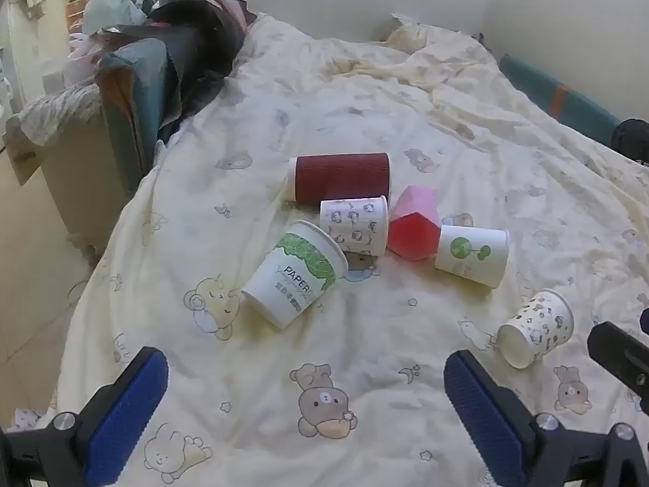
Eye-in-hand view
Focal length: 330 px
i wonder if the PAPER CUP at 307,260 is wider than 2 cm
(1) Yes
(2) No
(1) Yes
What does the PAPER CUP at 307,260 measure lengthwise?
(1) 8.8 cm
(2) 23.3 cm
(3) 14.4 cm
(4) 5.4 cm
(1) 8.8 cm
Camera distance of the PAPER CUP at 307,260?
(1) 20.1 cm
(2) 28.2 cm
(2) 28.2 cm
